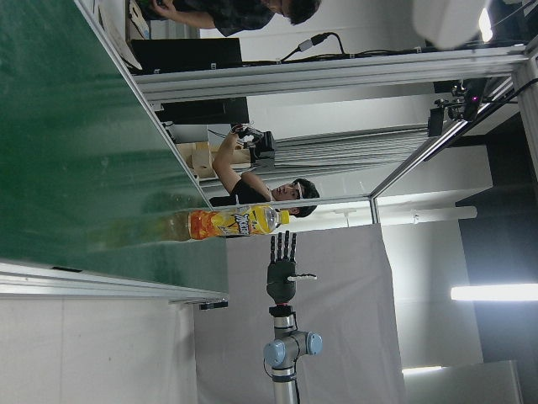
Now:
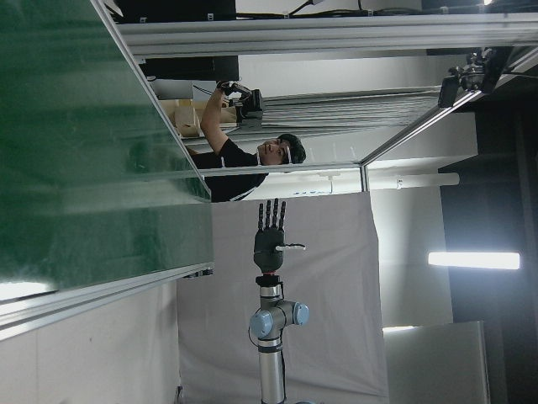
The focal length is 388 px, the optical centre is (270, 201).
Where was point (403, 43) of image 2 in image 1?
[384, 79]
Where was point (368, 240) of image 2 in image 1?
[381, 271]
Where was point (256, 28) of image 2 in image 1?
[253, 73]
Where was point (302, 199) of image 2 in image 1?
[314, 232]
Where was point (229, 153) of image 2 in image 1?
[243, 192]
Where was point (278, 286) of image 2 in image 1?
[291, 316]
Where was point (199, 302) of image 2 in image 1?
[216, 336]
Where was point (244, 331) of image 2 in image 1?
[260, 365]
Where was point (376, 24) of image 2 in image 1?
[358, 65]
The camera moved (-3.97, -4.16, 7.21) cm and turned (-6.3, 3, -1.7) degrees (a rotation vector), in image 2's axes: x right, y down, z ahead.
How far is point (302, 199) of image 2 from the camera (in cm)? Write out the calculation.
Same point in image 1: (314, 232)
Lens distortion: small
Corrected for the turn = (314, 232) rotated by (6.3, -3, 1.7) degrees = (293, 190)
Disparity in x = 293 - 302 = -9 px, too small to triangulate
Estimated depth: about 190.9 cm
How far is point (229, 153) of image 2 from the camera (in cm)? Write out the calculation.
Same point in image 1: (243, 192)
Lens distortion: small
Corrected for the turn = (243, 192) rotated by (6.3, -3, 1.7) degrees = (223, 148)
Disparity in x = 223 - 229 = -6 px, too small to triangulate
Estimated depth: about 192.7 cm
